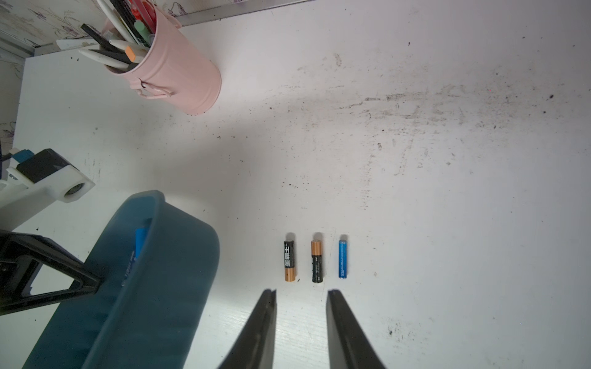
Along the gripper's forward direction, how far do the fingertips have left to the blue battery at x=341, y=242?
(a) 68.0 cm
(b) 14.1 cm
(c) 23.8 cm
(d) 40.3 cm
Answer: b
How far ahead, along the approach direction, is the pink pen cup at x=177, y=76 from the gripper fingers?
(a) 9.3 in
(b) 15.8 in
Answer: a
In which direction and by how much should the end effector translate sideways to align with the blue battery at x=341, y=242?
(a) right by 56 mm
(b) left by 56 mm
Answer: a
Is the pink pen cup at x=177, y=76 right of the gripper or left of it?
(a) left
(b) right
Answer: a
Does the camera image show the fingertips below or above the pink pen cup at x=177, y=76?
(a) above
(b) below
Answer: b
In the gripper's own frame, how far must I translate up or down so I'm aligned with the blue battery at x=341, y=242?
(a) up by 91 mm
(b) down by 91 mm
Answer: b
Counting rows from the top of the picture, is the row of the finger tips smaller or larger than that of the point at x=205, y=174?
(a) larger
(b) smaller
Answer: a
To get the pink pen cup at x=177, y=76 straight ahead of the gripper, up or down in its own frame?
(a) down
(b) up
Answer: b
